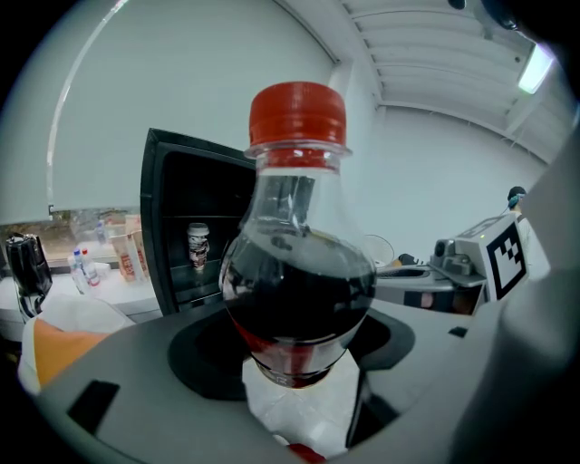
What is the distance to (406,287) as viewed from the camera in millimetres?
94

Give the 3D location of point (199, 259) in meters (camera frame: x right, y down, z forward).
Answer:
(-0.368, 0.115, 0.491)

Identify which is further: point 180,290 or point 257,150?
point 180,290

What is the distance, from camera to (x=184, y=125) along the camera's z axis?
47.1 centimetres

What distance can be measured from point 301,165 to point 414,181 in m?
2.180

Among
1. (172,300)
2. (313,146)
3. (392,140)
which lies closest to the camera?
(313,146)

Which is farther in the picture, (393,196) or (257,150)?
(393,196)

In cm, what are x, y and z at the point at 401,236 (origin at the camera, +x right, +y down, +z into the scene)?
(149.4, 6.3, 154.3)

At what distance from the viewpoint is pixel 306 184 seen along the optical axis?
68 millimetres

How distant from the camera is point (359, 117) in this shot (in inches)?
47.41

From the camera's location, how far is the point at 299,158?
0.213 feet

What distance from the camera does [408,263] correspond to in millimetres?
1409

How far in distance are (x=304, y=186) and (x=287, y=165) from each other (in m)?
0.014

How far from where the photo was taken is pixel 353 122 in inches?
46.00

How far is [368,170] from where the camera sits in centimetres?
168.2

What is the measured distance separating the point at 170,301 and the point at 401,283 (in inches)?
16.29

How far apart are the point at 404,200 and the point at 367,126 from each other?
3.608 ft
